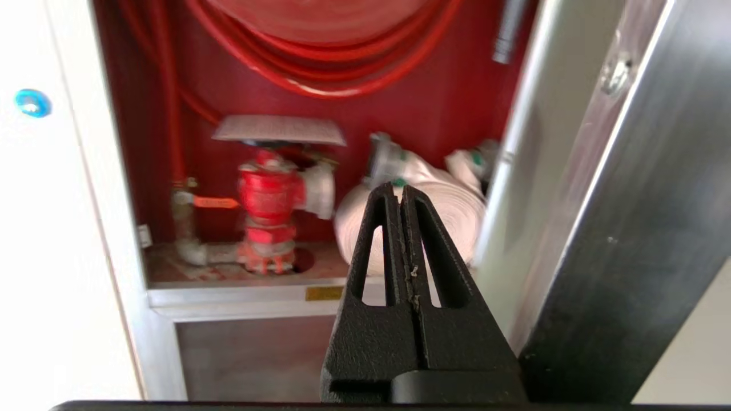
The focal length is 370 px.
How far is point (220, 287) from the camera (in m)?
0.652
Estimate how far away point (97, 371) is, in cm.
95.9
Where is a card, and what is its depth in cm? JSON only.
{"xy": [278, 129], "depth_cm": 60.8}
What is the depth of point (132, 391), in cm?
100.9
